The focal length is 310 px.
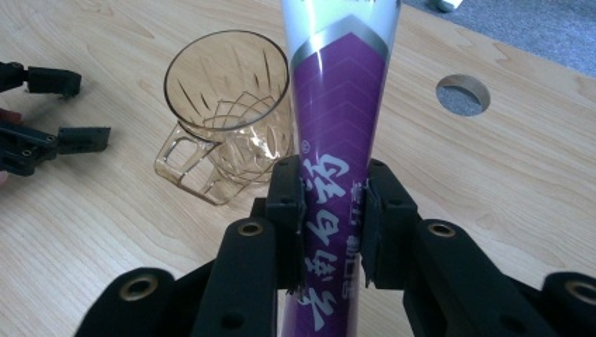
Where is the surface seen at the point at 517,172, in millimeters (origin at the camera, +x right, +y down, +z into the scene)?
(185, 3, 255)

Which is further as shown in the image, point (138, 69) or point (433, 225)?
point (138, 69)

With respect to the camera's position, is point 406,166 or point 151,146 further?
point 151,146

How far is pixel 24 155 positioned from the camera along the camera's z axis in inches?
8.57

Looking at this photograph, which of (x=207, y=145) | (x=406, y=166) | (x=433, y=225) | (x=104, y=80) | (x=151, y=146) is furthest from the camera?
(x=104, y=80)

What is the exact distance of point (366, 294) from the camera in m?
0.22

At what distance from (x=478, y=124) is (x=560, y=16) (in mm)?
1255

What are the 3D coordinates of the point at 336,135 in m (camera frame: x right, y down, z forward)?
(0.009, -0.008, 0.073)

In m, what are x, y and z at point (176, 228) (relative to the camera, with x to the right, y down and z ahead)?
(-0.099, 0.049, 0.250)

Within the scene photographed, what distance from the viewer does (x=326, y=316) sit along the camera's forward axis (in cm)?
8.5

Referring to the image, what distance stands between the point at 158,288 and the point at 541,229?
28.0 cm

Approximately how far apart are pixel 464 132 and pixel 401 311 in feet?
0.54

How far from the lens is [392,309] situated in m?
0.22

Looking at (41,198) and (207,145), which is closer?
(207,145)

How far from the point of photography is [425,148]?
26.8cm

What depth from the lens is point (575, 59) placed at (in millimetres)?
1018

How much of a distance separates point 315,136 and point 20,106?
14.88 inches

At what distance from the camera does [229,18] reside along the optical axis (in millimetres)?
350

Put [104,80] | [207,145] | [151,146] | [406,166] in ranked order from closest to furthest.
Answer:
[207,145] → [406,166] → [151,146] → [104,80]

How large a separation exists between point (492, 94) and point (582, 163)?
0.09 metres

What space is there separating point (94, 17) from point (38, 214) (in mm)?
244

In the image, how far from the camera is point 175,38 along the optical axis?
34.1 cm

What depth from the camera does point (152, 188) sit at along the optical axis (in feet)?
0.87
